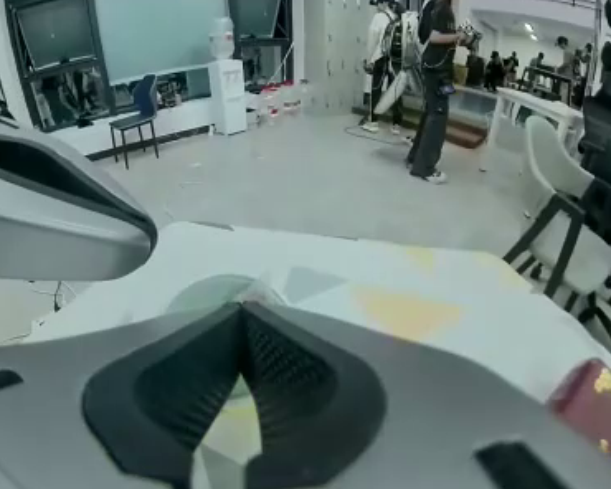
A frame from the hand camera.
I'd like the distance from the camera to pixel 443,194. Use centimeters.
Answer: 182.5 centimeters
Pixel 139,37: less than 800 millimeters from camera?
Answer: no
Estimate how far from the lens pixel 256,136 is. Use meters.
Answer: 2.504 meters
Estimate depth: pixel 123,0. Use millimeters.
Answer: 1297 millimeters
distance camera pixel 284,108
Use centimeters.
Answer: 281.6 centimeters
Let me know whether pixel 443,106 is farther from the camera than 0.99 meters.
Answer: yes
